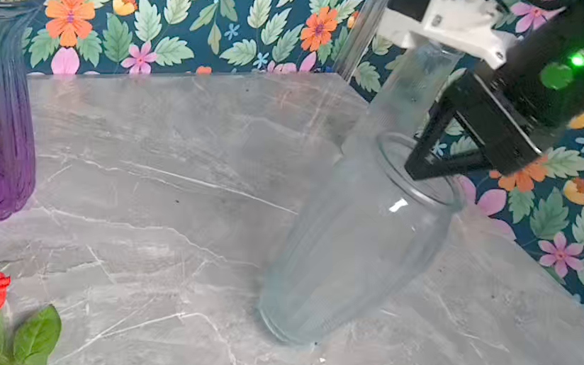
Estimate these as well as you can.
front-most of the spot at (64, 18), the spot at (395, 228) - the spot at (395, 228)
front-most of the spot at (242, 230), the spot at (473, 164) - the spot at (473, 164)
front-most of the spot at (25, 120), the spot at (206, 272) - the spot at (25, 120)
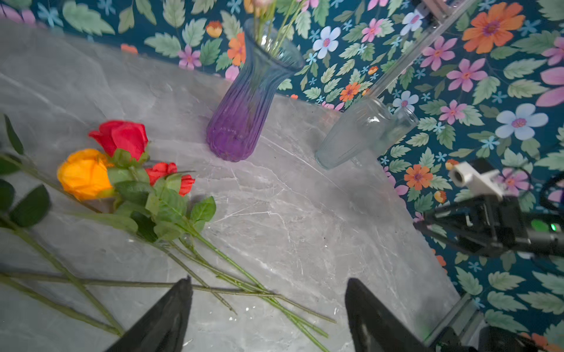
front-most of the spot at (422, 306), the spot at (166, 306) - the spot at (166, 306)
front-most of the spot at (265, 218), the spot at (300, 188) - the spot at (265, 218)
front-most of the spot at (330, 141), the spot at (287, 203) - the spot at (287, 203)
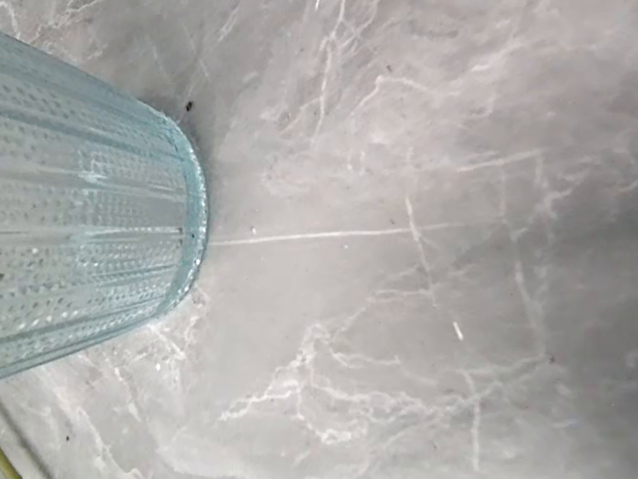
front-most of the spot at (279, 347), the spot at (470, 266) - the spot at (470, 266)
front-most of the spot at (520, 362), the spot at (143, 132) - the spot at (520, 362)
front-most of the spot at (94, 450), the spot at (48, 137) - the spot at (48, 137)
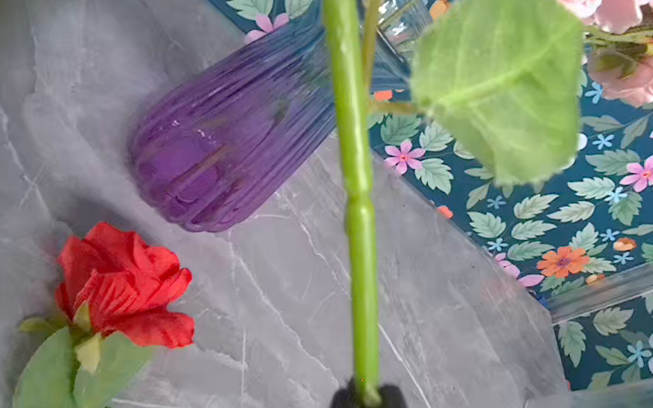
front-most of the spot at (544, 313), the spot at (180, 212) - the spot at (180, 212)
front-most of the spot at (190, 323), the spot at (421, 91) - the spot at (421, 91)
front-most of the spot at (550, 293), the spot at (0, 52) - the spot at (0, 52)
